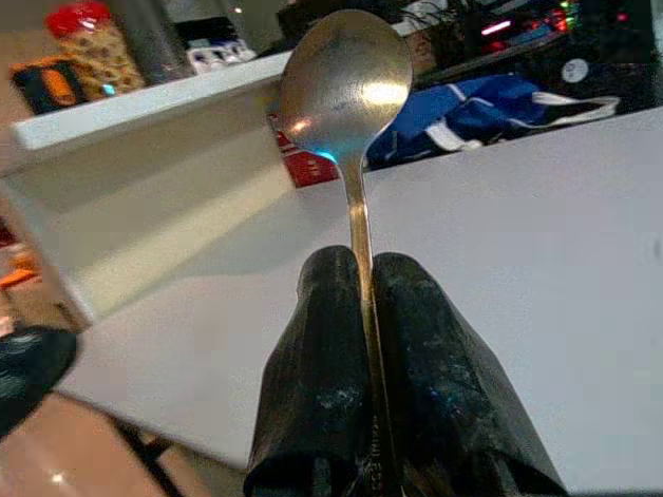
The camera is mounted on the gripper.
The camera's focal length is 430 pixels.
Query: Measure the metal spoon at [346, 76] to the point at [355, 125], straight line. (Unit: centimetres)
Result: Best guess: 1.5 cm.
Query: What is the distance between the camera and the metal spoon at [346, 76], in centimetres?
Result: Maybe 12.4 cm.
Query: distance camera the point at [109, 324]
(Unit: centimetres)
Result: Looks like 66.7 cm.
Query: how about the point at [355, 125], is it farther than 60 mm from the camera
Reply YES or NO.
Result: YES
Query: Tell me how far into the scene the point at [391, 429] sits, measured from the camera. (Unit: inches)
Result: Maybe 2.6 in.
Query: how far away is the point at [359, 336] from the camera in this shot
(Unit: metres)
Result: 0.067 m, roughly.
